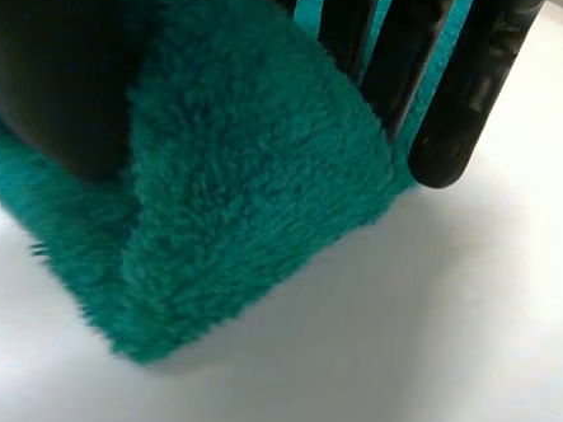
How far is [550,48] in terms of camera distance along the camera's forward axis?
1.289 ft

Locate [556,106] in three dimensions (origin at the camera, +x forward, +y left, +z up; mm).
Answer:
(277, -155, 59)

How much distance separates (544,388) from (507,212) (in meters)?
0.068

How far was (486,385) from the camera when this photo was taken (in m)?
0.115

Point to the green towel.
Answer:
[247,172]

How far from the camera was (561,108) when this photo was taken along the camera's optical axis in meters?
0.275

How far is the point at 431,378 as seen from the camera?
4.48 inches

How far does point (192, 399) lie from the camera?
0.333 feet

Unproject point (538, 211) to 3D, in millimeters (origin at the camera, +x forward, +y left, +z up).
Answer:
(177, -91, 0)

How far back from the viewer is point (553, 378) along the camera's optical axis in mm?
121

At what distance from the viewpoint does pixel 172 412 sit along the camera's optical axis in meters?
0.099

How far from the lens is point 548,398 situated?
0.116m
